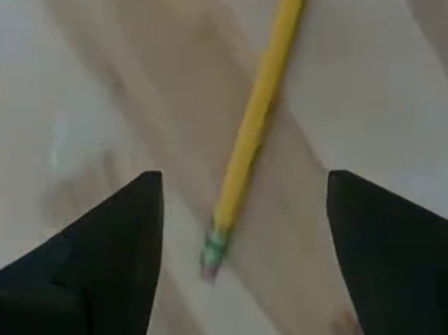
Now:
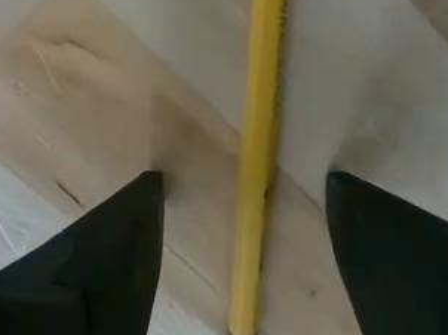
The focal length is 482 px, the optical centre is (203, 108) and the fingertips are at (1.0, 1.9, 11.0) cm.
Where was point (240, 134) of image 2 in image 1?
[257, 62]
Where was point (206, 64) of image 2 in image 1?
[246, 3]
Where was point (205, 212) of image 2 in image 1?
[214, 113]
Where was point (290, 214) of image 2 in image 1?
[282, 137]
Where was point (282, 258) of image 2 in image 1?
[268, 174]
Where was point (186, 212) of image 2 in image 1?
[200, 113]
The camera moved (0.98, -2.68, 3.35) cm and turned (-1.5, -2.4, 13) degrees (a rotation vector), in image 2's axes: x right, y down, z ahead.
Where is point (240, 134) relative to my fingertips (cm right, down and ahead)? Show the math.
In image 1: (257, 62)
Lens distortion: small
Corrected for the turn = (257, 62) rotated by (1.5, 2.4, -13) degrees = (264, 36)
Parallax in y = 36 - 134 = -98 px
Pixels from centre = 36 - 108 = -72 px
Depth = (focal length · move down - pixels from centre · move ahead) / parallax = (482 · (-2.68) - (-72) · 3.35) / (-98) = (-1291.76 - (-241.2)) / (-98) = -1050.56 / (-98) = 10.7 cm
Right of the camera = (x - centre x) · depth / focal length = (240 - 203) · 10.7 / 482 = 0.8 cm
Down from the camera = (y - centre y) · depth / focal length = (134 - 108) · 10.7 / 482 = 0.6 cm
From the fingertips = (right, down, depth) - fingertips = (0.8, 0.6, 10.7) - (1.0, 1.9, 11.0) = (-0.2, -1.3, -0.3) cm
Between the fingers? maybe
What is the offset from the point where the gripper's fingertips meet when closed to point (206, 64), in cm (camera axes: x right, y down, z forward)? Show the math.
In image 1: (246, 3)
Lens distortion: small
Corrected for the turn = (246, 3) rotated by (1.5, 2.4, -13) degrees = (240, -20)
Parallax in y = -20 - 64 = -84 px
Pixels from centre = -20 - 108 = -128 px
Depth = (focal length · move down - pixels from centre · move ahead) / parallax = (482 · (-2.68) - (-128) · 3.35) / (-84) = (-1291.76 - (-428.8)) / (-84) = -862.96 / (-84) = 10.3 cm
Right of the camera = (x - centre x) · depth / focal length = (206 - 203) · 10.3 / 482 = 0.1 cm
Down from the camera = (y - centre y) · depth / focal length = (64 - 108) · 10.3 / 482 = -0.9 cm
From the fingertips = (right, down, depth) - fingertips = (0.1, -0.9, 10.3) - (1.0, 1.9, 11.0) = (-0.9, -2.8, -0.7) cm
Between the fingers? no
